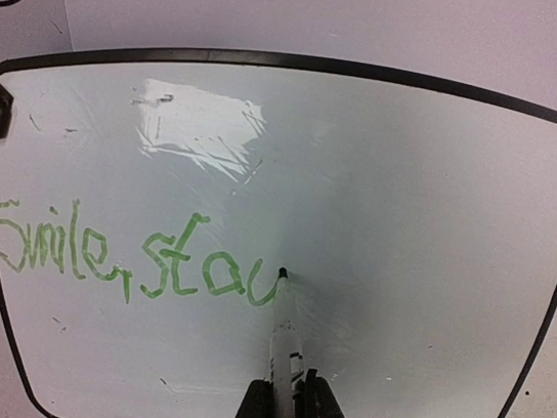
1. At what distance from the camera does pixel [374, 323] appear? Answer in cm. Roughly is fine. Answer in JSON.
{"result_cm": 14}
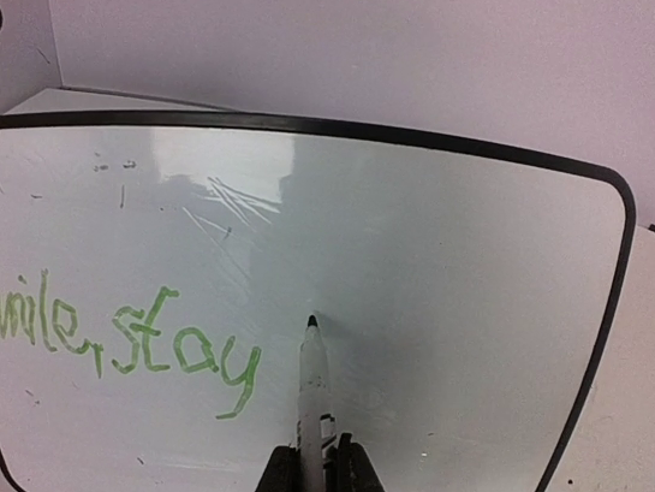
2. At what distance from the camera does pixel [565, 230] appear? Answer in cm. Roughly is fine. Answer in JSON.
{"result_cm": 14}
